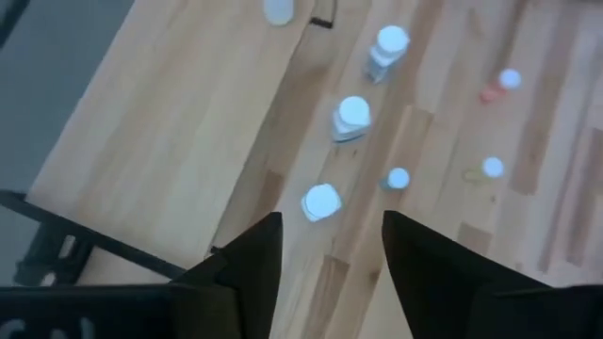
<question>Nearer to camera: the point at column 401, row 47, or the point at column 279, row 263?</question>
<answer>the point at column 279, row 263</answer>
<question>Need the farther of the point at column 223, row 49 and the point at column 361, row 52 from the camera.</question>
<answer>the point at column 361, row 52</answer>
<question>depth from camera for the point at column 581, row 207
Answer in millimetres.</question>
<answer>about 449 mm</answer>
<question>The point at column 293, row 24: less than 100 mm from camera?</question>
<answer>nope</answer>
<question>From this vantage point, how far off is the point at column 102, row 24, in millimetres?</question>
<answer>about 1370 mm</answer>
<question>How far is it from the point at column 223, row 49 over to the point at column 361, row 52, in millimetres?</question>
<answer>about 251 mm</answer>
